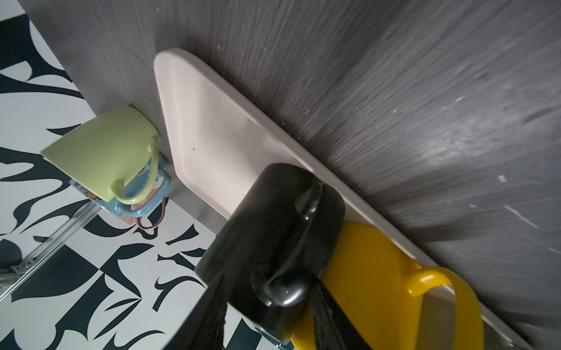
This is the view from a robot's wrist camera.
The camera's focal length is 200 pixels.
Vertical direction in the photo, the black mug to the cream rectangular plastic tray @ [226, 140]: up.
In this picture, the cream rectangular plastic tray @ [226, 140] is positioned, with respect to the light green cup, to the right.
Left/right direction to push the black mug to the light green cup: left.
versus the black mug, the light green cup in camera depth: farther
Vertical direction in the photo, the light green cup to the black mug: down.
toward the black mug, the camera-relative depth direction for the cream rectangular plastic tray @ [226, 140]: closer
